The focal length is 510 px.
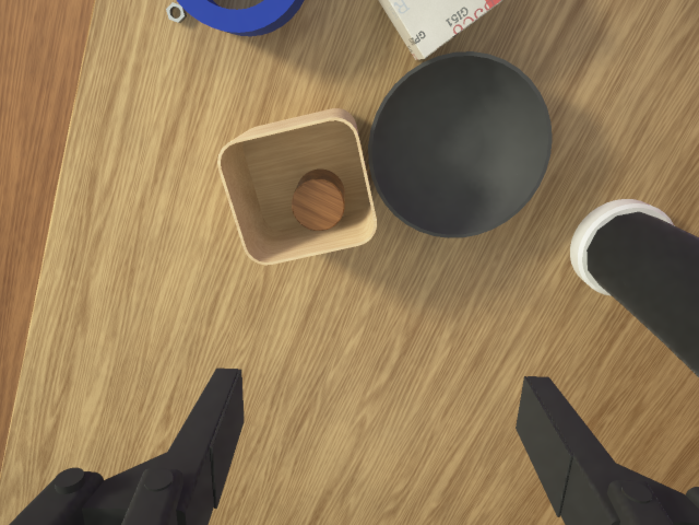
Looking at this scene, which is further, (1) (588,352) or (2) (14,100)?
(2) (14,100)

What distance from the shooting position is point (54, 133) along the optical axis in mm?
1297

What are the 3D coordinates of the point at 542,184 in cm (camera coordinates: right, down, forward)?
(17.4, -7.1, 46.4)

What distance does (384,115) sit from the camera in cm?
41.4

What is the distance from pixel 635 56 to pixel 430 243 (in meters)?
0.229

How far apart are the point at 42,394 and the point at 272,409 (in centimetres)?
24.2

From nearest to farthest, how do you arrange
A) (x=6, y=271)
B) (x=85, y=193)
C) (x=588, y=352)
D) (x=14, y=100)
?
(x=85, y=193)
(x=588, y=352)
(x=14, y=100)
(x=6, y=271)

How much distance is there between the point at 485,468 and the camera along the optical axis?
0.578 m

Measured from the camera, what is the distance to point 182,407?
1.791 feet

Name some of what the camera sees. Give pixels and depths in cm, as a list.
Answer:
- cylinder (319, 200): 41.7 cm
- bin (275, 178): 45.7 cm
- bowl (460, 144): 44.7 cm
- nut (170, 12): 40.9 cm

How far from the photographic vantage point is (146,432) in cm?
55.7

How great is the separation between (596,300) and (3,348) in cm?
162.9

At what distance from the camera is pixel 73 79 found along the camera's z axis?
1252mm

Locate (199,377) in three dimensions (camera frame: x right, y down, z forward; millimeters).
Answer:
(-156, 120, 533)

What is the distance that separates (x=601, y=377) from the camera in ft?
1.761

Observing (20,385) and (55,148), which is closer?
(20,385)

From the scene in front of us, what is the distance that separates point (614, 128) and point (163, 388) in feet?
1.645

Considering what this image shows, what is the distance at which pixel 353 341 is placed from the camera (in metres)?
0.519
